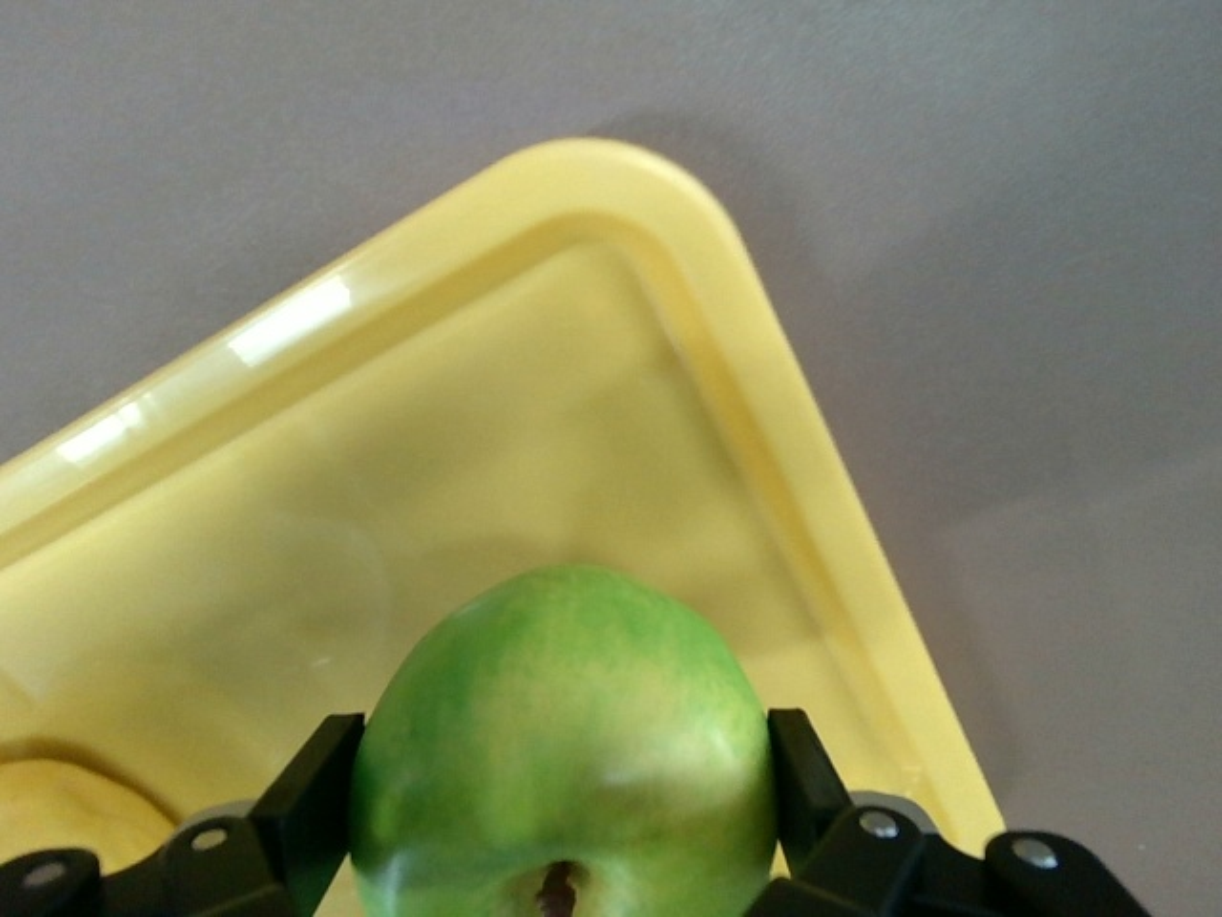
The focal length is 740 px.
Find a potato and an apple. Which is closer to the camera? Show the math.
Potato: pixel (58, 812), depth ≈ 23.9 cm
Apple: pixel (564, 736), depth ≈ 11.9 cm
Compare the depths: 11.9 < 23.9
Closer to the camera: apple
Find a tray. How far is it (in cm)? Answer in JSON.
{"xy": [631, 381], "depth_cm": 19.1}
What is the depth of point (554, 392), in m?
0.194
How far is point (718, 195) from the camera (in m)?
0.176
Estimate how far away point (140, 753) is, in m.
0.252
